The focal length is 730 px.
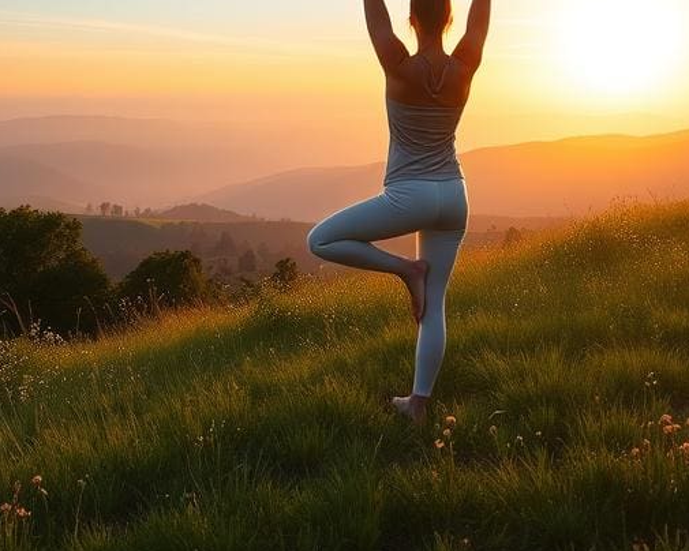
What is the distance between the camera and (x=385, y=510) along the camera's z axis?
3.99 m

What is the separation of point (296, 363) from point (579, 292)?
12.2 feet

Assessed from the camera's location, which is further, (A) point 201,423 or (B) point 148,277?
(B) point 148,277

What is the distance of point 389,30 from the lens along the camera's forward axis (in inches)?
190

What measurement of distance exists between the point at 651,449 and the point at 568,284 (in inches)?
209

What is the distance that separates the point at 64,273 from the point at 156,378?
1164 inches

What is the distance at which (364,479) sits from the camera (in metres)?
4.10

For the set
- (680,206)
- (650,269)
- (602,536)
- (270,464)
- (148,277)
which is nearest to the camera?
(602,536)

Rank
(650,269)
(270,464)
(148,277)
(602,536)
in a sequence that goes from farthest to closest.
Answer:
(148,277) → (650,269) → (270,464) → (602,536)

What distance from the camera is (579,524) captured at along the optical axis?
12.3 feet

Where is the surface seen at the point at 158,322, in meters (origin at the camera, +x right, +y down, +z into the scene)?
(-3.27, 0.80, 12.72)

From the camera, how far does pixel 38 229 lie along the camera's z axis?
3472cm

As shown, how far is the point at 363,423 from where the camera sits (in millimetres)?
5180

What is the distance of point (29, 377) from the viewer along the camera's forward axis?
8.48 m

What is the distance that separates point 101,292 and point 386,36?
32.3 meters

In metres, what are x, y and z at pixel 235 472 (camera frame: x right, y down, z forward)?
(-0.65, 1.13, 4.38)

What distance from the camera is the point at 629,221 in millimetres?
12644

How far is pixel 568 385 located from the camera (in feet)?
17.9

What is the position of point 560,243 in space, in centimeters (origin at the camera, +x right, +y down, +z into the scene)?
(336, -55, 1183)

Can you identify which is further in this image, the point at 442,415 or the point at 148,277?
the point at 148,277

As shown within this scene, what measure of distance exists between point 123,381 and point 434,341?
381 cm

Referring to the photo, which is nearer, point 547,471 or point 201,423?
point 547,471

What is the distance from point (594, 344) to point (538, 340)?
1.51 ft
